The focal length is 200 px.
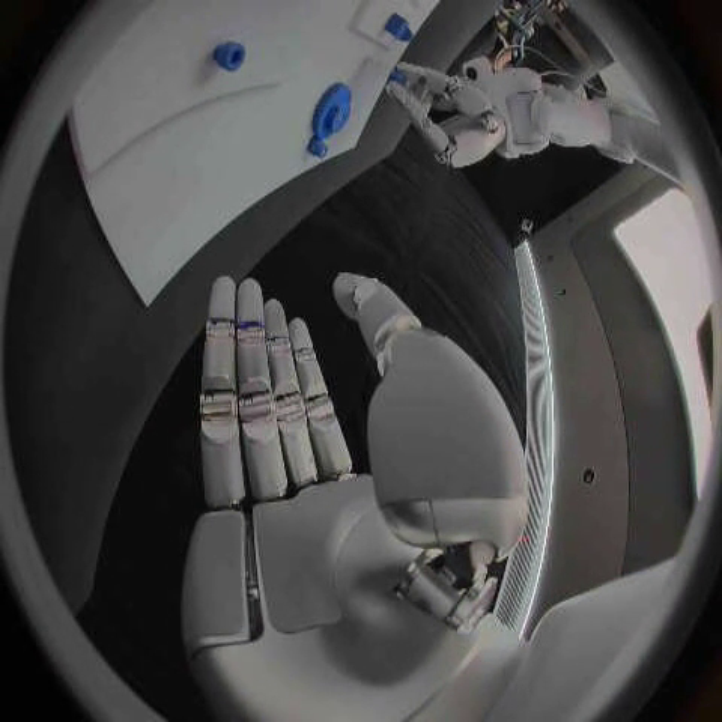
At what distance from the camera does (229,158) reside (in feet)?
0.389

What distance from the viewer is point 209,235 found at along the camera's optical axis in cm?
15.8

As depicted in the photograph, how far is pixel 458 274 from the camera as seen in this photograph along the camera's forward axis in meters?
1.281

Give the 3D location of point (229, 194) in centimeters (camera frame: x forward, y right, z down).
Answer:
(14.8, -12.1, -12.8)

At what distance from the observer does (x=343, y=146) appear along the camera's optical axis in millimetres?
283

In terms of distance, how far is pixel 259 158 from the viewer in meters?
0.150

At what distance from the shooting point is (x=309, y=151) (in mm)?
209

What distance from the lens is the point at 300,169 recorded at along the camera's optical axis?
0.735ft

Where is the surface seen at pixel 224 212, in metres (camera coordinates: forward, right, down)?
(0.158, -0.131, -0.119)

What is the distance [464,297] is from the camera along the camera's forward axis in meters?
1.256

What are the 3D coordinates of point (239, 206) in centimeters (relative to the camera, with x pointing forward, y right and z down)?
(17.3, -12.4, -13.2)

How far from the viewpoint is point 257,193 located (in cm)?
18.6
